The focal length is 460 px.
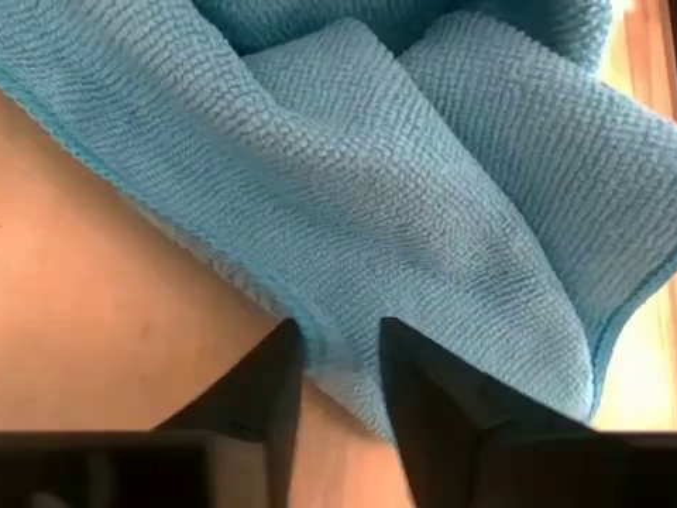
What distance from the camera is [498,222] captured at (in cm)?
10.3

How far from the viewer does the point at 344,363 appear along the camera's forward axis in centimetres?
10.9

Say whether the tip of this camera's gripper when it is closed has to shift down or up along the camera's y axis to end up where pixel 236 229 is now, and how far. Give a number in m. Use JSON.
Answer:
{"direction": "up", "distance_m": 0.025}

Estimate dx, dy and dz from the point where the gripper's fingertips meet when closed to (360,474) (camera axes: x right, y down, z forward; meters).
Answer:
(0.003, 0.038, 0.009)

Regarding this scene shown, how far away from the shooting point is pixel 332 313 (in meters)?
0.11

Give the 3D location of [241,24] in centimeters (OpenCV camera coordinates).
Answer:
(-2.3, -5.3, 10.5)

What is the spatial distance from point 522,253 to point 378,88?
0.05m

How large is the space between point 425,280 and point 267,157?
46 millimetres

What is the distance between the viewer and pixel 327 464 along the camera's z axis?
114mm

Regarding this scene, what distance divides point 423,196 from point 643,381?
0.575 feet

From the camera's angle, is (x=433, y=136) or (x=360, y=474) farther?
(x=360, y=474)

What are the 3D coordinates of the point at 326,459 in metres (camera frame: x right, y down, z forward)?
(-0.003, 0.051, 0.114)

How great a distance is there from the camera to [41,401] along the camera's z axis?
81mm

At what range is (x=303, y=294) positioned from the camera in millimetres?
106

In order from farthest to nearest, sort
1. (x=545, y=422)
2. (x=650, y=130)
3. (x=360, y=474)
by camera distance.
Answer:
(x=360, y=474), (x=650, y=130), (x=545, y=422)

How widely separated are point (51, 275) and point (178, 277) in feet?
0.08

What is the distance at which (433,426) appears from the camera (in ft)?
0.26

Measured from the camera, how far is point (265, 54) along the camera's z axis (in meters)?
0.10

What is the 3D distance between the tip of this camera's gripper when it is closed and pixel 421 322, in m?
0.02

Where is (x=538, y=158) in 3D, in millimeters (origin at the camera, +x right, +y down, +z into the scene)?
(42, -20, 99)

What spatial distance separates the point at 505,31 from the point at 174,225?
8.1 centimetres

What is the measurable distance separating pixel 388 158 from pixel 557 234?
43 millimetres

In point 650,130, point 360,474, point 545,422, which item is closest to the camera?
point 545,422

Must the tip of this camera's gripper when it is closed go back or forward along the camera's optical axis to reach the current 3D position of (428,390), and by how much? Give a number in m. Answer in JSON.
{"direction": "back", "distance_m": 0.028}

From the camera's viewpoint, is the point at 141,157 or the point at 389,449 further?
the point at 389,449

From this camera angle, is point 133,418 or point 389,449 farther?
point 389,449

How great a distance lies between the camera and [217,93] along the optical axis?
84 mm
